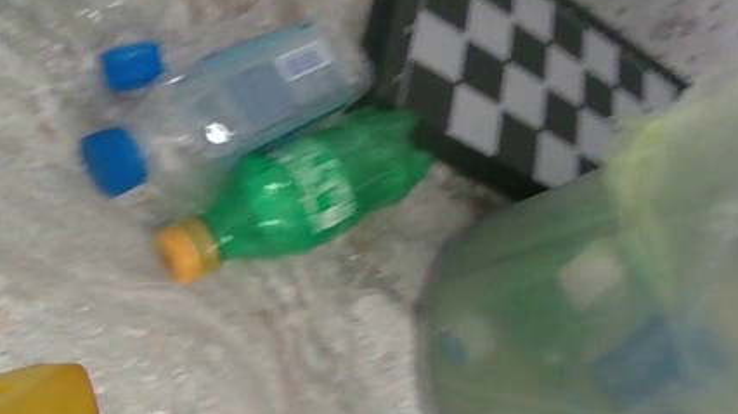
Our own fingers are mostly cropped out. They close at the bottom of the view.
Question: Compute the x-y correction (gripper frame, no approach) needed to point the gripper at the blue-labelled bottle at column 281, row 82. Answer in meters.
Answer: 0.080 m left, then 0.055 m down

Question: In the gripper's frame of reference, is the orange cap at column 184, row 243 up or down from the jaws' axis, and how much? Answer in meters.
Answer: 0.113 m down

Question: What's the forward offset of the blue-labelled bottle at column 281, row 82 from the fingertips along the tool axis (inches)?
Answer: 10.8 in

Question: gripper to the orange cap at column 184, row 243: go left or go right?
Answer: Left

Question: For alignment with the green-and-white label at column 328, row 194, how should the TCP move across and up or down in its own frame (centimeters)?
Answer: 5.4 cm left, then 10.6 cm down

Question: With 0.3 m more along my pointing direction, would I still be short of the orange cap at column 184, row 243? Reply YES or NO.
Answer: NO

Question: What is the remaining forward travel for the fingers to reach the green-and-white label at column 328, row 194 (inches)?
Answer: 9.5 in

